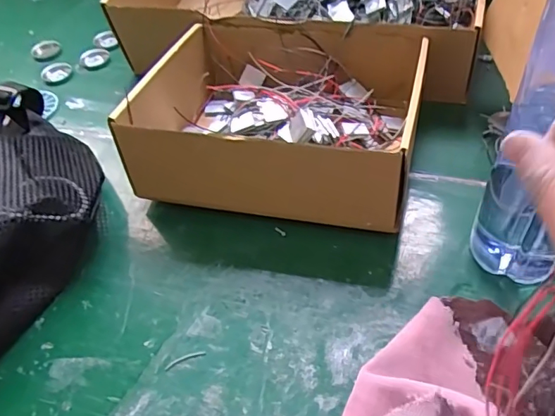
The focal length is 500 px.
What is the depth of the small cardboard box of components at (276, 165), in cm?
39.9
